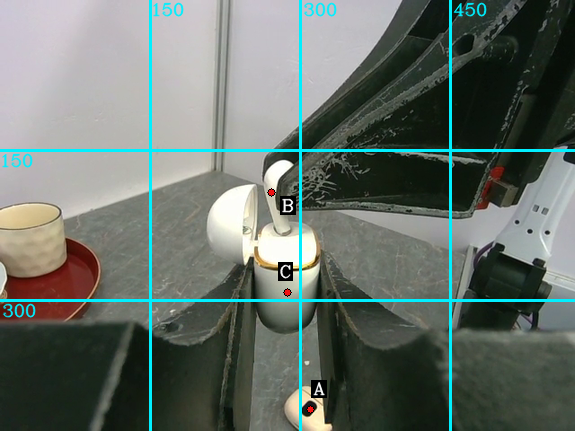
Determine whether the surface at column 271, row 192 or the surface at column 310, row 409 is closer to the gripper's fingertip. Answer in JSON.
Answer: {"estimate": "surface at column 271, row 192"}
